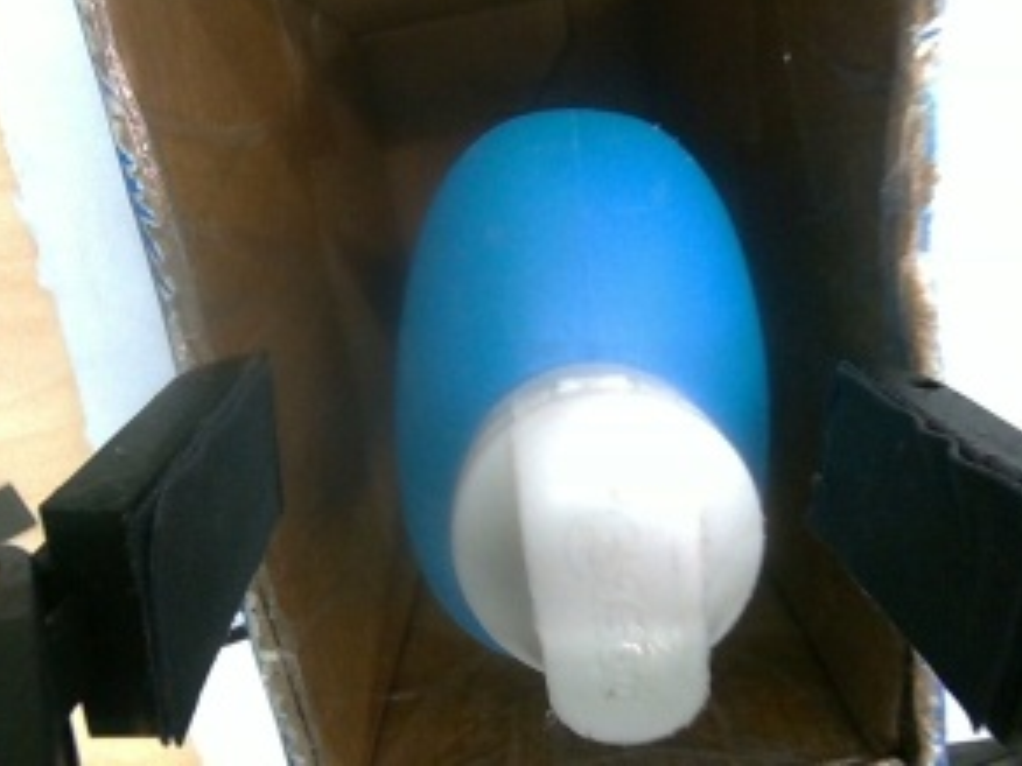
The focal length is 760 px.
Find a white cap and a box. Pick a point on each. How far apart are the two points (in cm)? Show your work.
White cap: at (607, 505), depth ≈ 7.0 cm
Box: at (316, 54), depth ≈ 18.5 cm
Difference across the image ≈ 10.0 cm
Depth difference = 18.5 - 7.0 = 11.5 cm
Distance = √(difference across the image² + depth difference²) = √(10.0² + 11.5²) = 15.2 cm
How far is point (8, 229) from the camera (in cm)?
28.7
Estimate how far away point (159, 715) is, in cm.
6.6
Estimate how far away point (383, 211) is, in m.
0.233
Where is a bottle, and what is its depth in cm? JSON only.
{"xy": [586, 372], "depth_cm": 7.6}
